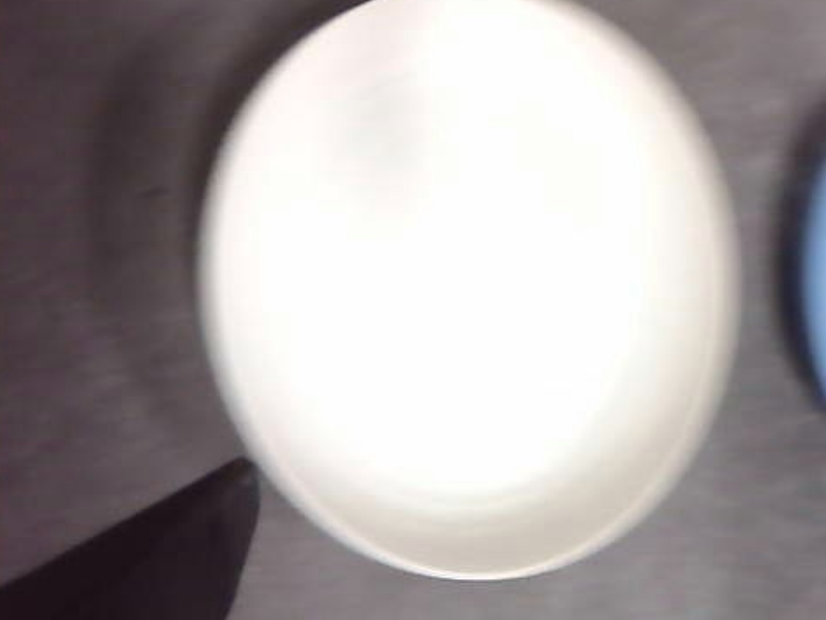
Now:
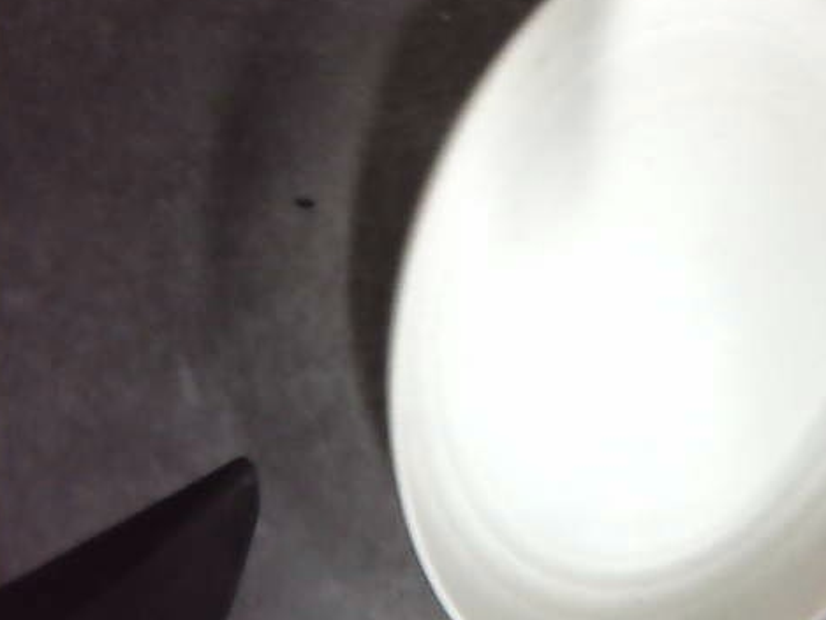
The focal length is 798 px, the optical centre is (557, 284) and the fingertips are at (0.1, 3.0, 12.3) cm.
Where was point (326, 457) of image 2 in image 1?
[179, 374]
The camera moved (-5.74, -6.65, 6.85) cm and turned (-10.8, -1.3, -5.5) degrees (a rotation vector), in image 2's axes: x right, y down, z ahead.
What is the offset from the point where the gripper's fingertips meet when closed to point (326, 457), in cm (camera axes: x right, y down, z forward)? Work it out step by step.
Match in image 1: (179, 374)
Lens distortion: small
With the camera's turn undone = (179, 374) rotated by (10.8, 1.3, 5.5) degrees = (201, 188)
Disparity in y = 188 - 457 = -269 px
Pixels from centre = 188 - 284 = -96 px
Depth = (focal length × move down - pixels from centre × move ahead) / disparity = (798 × (-6.65) - (-96) × 6.85) / (-269) = (-5306.7 - (-657.6)) / (-269) = -4649.1 / (-269) = 17.3 cm
Right of the camera = (x - centre x) × depth / focal length = (326 - 557) × 17.3 / 798 = -5.0 cm
Down from the camera = (y - centre y) × depth / focal length = (457 - 284) × 17.3 / 798 = 3.8 cm
Offset = (right, down, depth) - fingertips = (-5.0, 3.8, 17.3) - (0.1, 3.0, 12.3) = (-5.1, 0.8, 5.0) cm
Between the fingers? no
